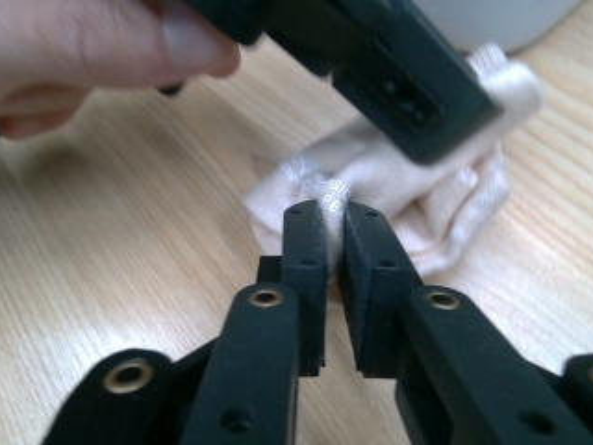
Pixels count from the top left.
- the cloth @ column 462, row 199 camera distance: 11cm.
- range point column 167, row 206 to the cloth @ column 462, row 199: 10cm.
- point column 362, row 143 z-depth: 10cm.
- additional distance point column 95, row 177 beyond point column 403, row 240: 5cm.
- point column 364, row 394 depth estimate: 11cm.
- point column 67, row 390 rearward offset from point column 243, row 295: 5cm.
- point column 167, row 206 observed depth: 14cm.
